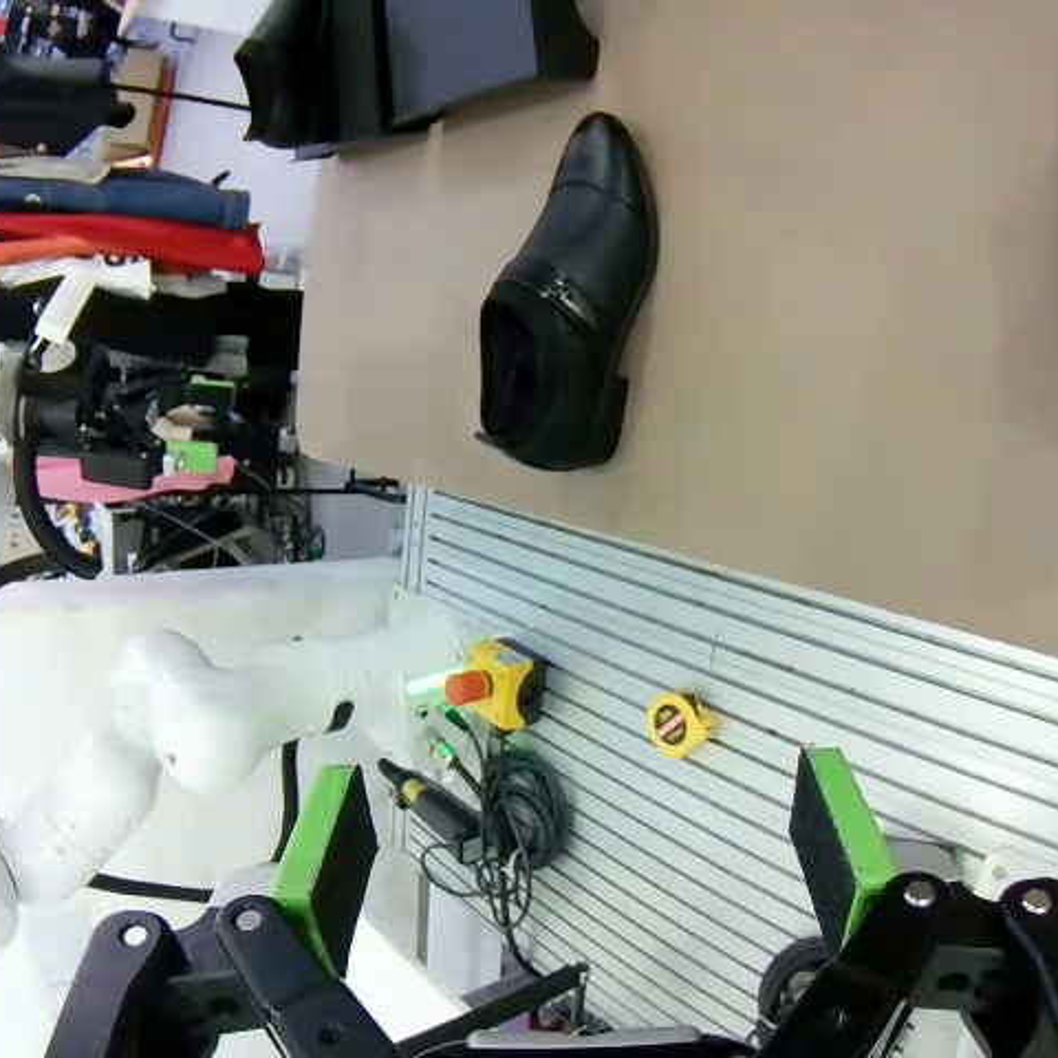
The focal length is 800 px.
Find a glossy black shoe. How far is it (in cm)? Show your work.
Position in the image: (560, 307)
Opposite edges: (500, 276), (640, 305)
Apparent span = √((640 - 500)² + (305 - 276)²) = 143 px
Real span ≈ 10.2 cm
Depth = focal length · real span / apparent span = 800 · 10.2 / 143 = 57.1 cm
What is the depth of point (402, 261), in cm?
80.1
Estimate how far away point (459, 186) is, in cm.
72.3
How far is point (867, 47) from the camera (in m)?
0.415
